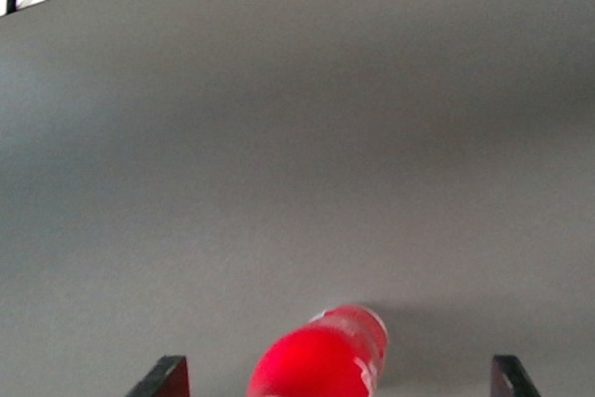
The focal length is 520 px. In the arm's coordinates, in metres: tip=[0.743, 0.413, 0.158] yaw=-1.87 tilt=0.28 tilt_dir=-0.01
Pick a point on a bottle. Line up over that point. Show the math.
Bottle: at (312, 387)
Where the gripper would land: (372, 315)
Gap right in the picture ~ -0.014 m
Gap up in the picture ~ -0.014 m
Picture right, in the arm's axes = (cos(yaw), sin(yaw)) = (cos(-1.87), sin(-1.87)) = (-0.295, -0.956)
Picture up, in the arm's axes = (-sin(yaw), cos(yaw)) = (0.956, -0.295)
Move = gap right * picture right + gap up * picture up = -0.014 * (-0.295, -0.956) + (-0.014) * (0.956, -0.295) = (-0.009, 0.018) m
Goal = tip + move = (0.743, 0.413) + (-0.009, 0.018) = (0.734, 0.431) m
Distance to move = sqrt((-0.009)**2 + 0.018**2) = 0.02012 m
Lined up before moving (within 0.02 m)? 0.02012 >= 0.02, so no
